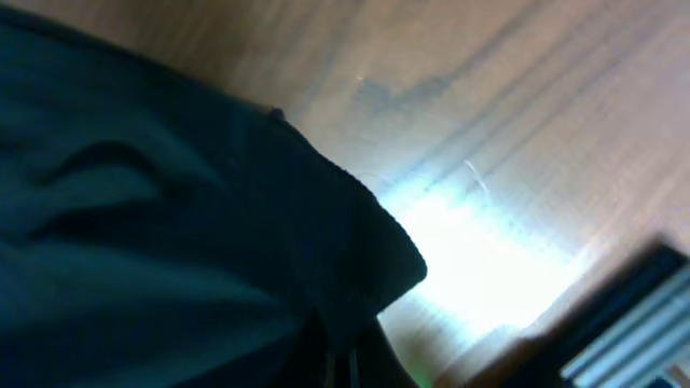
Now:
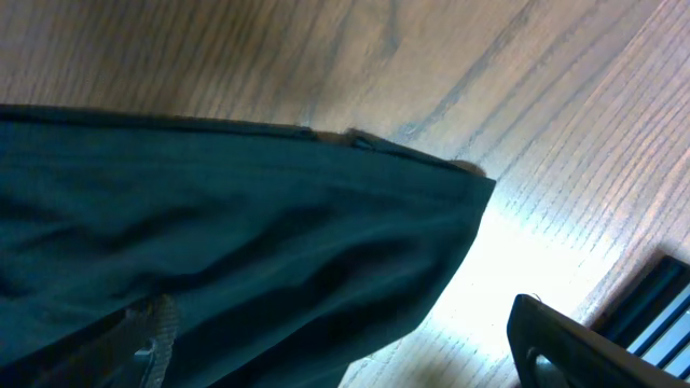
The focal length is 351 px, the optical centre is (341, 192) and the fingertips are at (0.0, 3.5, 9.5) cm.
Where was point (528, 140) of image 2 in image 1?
[551, 113]
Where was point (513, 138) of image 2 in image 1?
[536, 109]
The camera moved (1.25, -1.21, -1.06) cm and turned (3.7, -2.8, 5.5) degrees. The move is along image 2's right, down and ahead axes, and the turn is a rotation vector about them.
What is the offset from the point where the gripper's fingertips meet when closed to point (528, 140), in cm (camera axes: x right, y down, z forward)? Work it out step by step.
Match in image 1: (551, 113)
Lens distortion: small
Corrected for the turn = (551, 113) rotated by (-3.7, 2.8, -5.5) degrees = (564, 114)
Disparity in x = 564 - 528 = 36 px
Pixels from centre = 564 - 341 = 223 px
Depth = (focal length * move right - pixels from centre * move ahead) / disparity = (351 * 1.25 - 223 * (-1.06)) / 36 = (438.75 - (-236.38)) / 36 = 675.13 / 36 = 18.8 cm
Right of the camera = (x - centre x) * depth / focal length = (528 - 341) * 18.8 / 351 = 10.0 cm
Down from the camera = (y - centre y) * depth / focal length = (140 - 192) * 18.8 / 351 = -2.8 cm
Offset = (right, down, depth) - fingertips = (10.0, -2.8, 18.8) - (0.0, 3.5, 9.5) = (10.0, -6.3, 9.3) cm
Between the fingers? no
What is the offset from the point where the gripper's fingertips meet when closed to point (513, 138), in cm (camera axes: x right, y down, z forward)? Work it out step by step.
Match in image 1: (536, 109)
Lens distortion: small
Corrected for the turn = (536, 109) rotated by (-3.7, 2.8, -5.5) degrees = (548, 111)
Disparity in x = 548 - 513 = 35 px
Pixels from centre = 548 - 341 = 207 px
Depth = (focal length * move right - pixels from centre * move ahead) / disparity = (351 * 1.25 - 207 * (-1.06)) / 35 = (438.75 - (-219.42)) / 35 = 658.17 / 35 = 18.8 cm
Right of the camera = (x - centre x) * depth / focal length = (513 - 341) * 18.8 / 351 = 9.2 cm
Down from the camera = (y - centre y) * depth / focal length = (138 - 192) * 18.8 / 351 = -2.9 cm
Offset = (right, down, depth) - fingertips = (9.2, -2.9, 18.8) - (0.0, 3.5, 9.5) = (9.2, -6.4, 9.3) cm
Between the fingers? no
